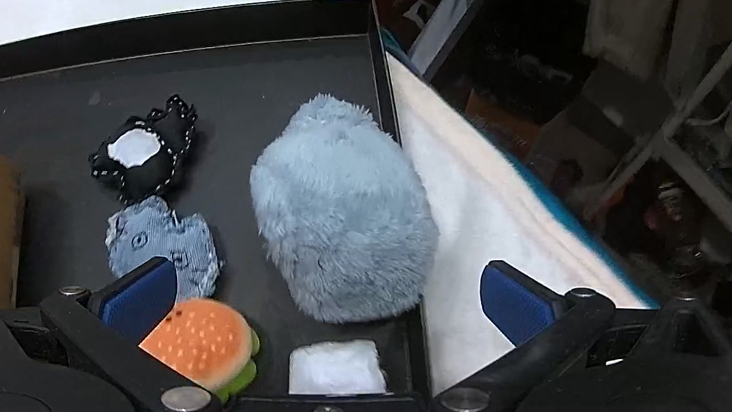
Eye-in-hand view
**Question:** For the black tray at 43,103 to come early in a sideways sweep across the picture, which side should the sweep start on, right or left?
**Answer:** Left.

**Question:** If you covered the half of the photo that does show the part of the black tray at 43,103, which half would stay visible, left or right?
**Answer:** Right.

